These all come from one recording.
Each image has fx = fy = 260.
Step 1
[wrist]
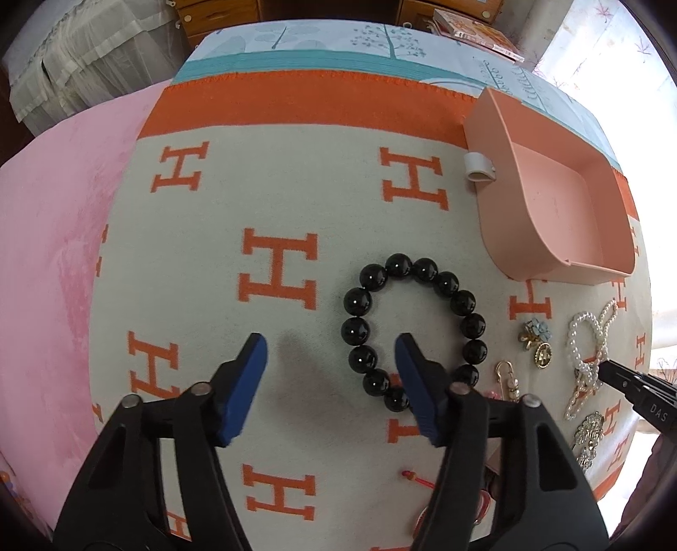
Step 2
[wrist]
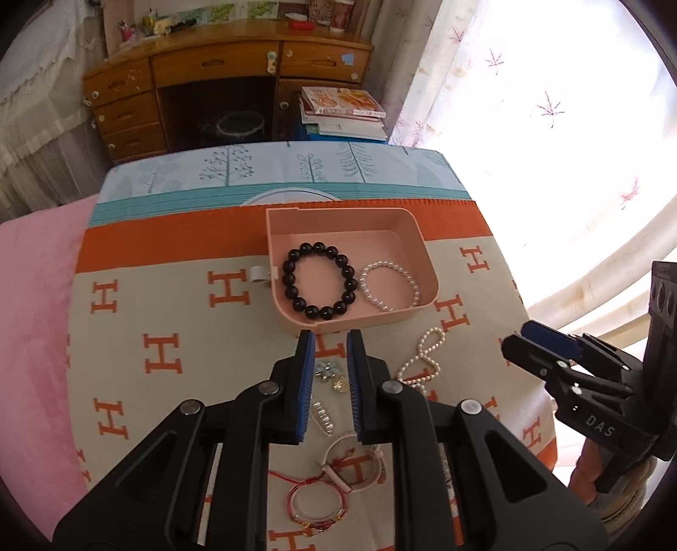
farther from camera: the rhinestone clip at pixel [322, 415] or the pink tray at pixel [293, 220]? It's the pink tray.
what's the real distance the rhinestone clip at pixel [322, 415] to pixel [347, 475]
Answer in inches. Roughly 3.1 inches.
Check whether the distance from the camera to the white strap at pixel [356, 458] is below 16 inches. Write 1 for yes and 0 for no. 1
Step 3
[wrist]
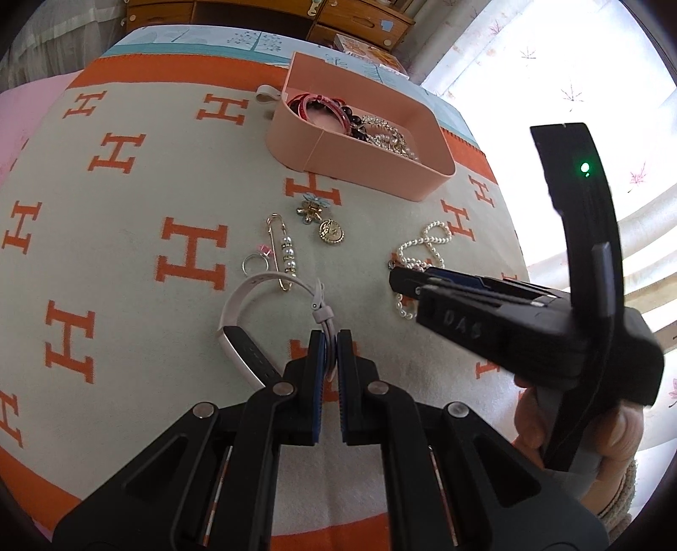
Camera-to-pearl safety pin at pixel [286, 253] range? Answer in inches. I'd estimate 7.5 inches.
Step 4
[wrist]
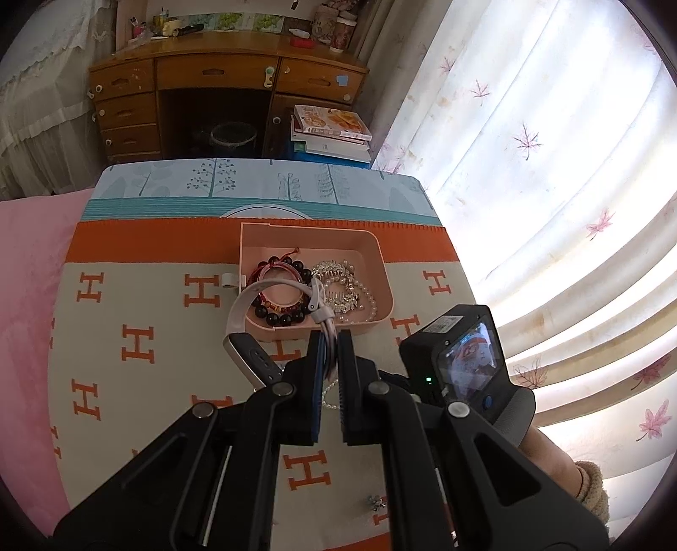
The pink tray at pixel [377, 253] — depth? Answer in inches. The depth is 14.8 inches.
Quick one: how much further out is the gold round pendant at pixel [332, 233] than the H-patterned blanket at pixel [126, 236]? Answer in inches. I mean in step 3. That's about 2.7 inches.
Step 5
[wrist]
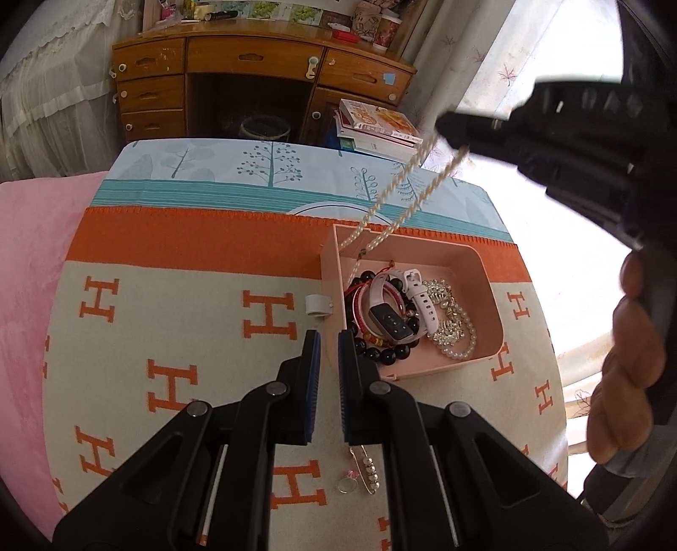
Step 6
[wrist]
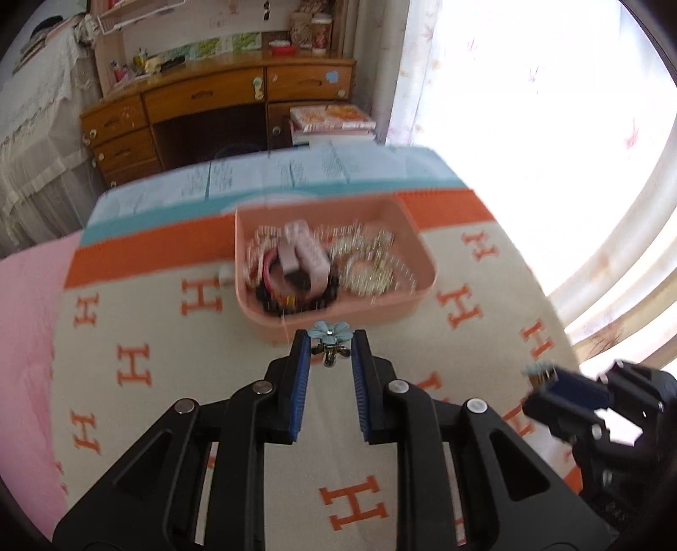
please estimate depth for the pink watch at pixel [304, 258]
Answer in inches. 8.8 inches or so.
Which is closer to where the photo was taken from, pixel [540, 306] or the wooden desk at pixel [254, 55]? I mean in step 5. The nearer one is pixel [540, 306].
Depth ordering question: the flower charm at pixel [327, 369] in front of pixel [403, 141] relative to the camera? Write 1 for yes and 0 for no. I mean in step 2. 1
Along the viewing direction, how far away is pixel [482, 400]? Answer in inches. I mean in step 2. Estimated at 11.2 inches.
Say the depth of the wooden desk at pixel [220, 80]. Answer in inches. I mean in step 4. It's roughly 32.0 inches from the lens.
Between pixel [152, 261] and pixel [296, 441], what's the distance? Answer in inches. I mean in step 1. Estimated: 6.5 inches.
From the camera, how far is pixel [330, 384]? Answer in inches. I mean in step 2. 10.7 inches.
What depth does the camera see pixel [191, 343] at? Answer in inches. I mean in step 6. Approximately 9.1 inches.
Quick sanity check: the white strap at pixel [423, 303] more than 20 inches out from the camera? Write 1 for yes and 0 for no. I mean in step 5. 0
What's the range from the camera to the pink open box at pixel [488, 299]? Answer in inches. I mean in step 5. Around 10.7 inches.
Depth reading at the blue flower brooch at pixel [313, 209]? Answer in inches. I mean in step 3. Estimated at 8.1 inches.
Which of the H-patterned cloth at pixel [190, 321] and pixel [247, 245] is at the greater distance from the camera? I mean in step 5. Pixel [247, 245], I'd say.
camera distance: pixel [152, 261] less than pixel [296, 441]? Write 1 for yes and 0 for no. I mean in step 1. 0
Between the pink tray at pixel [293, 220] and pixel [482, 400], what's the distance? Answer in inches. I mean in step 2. They're about 14.1 inches apart.
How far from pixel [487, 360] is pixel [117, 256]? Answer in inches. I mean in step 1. approx 11.8 inches
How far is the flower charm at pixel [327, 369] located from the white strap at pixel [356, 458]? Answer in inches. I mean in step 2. It's about 4.4 inches.
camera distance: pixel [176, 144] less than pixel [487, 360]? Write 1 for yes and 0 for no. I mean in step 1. 0
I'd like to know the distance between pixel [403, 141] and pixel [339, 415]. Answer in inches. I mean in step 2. The distance is about 32.6 inches.
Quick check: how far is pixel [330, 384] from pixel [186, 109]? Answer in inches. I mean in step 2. Straight line: 57.3 inches.
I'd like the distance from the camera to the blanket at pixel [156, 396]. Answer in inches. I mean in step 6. About 7.6 inches from the camera.
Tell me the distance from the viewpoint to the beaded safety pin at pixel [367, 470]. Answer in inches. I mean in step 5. It's about 7.3 inches away.
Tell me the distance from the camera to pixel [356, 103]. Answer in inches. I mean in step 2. Somewhere near 31.5 inches.
